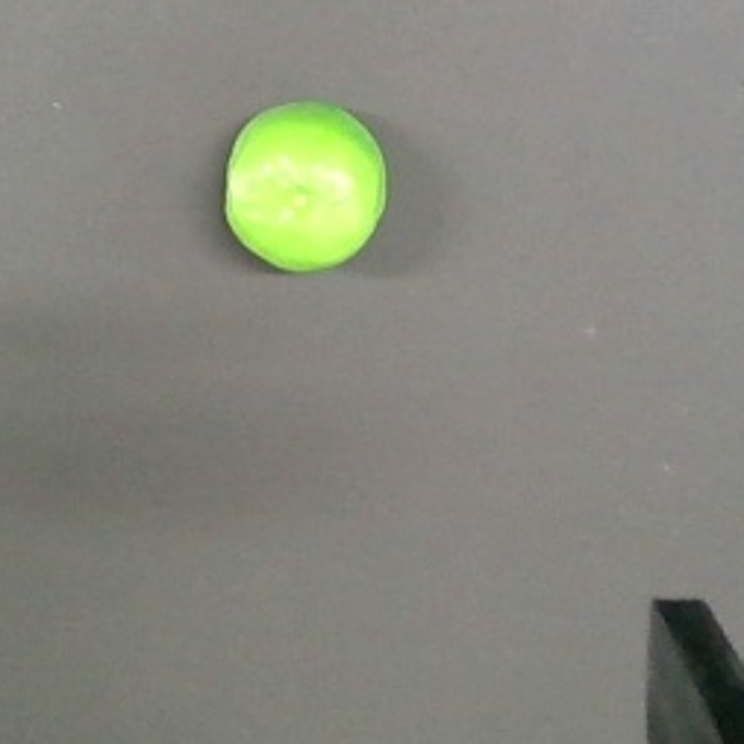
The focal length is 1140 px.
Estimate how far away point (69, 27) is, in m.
0.557
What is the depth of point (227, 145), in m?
0.569
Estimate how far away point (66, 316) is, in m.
0.585
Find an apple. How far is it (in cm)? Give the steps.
Location: (304, 183)
Opposite edges: (305, 104), (305, 272)
Size in the image = 272 - 104 = 168 px
Physical size ~ 7.5 cm
Distance from the camera = focal length * physical size / size in the image = 1140 * 7.5 / 168 = 50.9 cm
